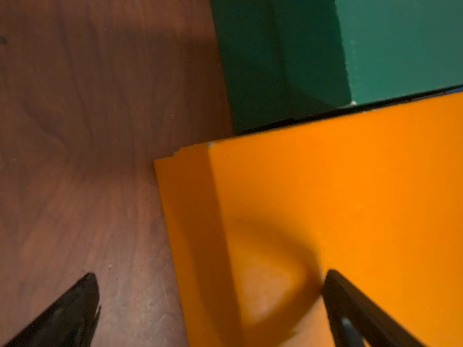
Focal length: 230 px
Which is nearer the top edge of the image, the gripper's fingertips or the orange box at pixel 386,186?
the orange box at pixel 386,186
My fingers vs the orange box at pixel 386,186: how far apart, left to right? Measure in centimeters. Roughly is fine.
9 right
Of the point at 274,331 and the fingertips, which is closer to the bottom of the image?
the point at 274,331
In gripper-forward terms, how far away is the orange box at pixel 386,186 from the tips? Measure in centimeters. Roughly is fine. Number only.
3
